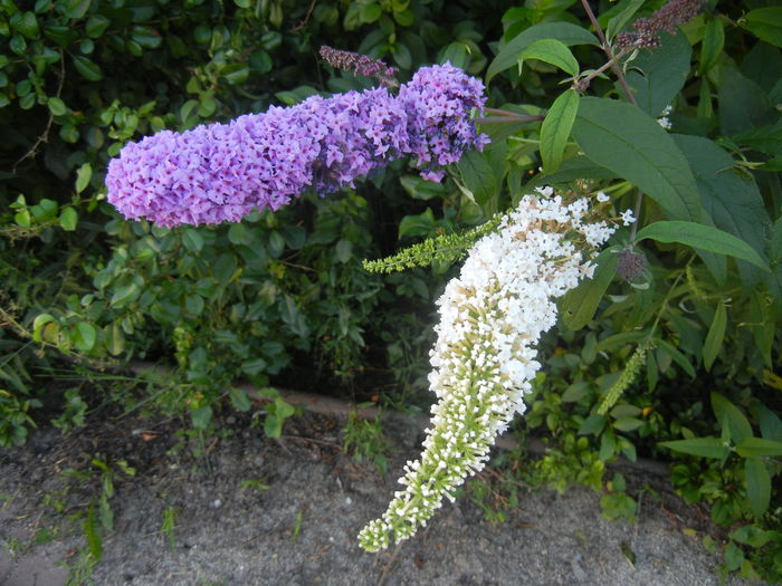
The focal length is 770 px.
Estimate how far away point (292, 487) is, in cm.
77.7
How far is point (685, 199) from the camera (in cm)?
39.6
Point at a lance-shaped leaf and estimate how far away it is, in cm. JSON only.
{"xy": [702, 240], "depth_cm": 37.9}
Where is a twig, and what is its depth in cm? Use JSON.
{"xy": [49, 122], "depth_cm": 65.3}
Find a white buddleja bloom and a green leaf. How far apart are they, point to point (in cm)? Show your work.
White buddleja bloom: pixel (489, 348), depth ≈ 43.0 cm
Green leaf: pixel (726, 192), depth ≈ 44.9 cm
Gap in the image plane ≈ 16.6 cm
Depth gap = 44.9 − 43.0 = 1.9 cm
Straight-line distance = √(gap in the image plane² + depth gap²) = √(16.6² + 1.9²) = 16.7 cm
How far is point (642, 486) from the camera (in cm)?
77.1
